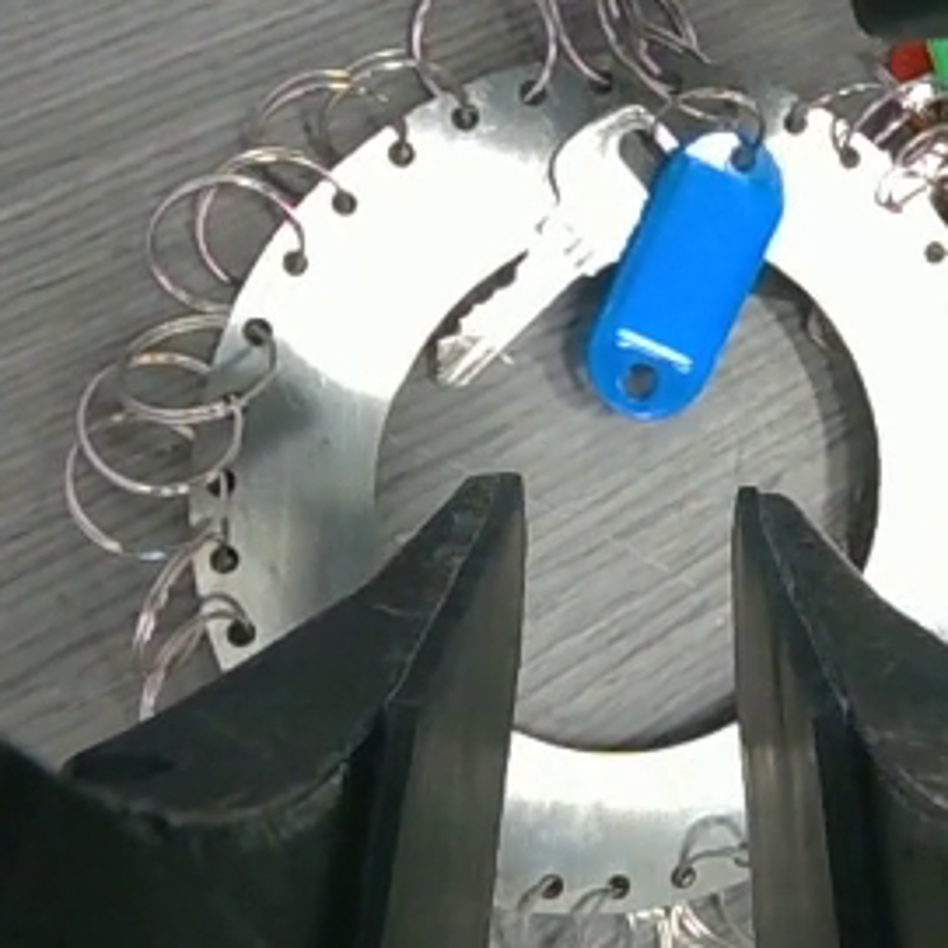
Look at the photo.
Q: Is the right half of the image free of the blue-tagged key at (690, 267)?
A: no
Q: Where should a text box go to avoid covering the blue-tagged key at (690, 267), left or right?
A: left
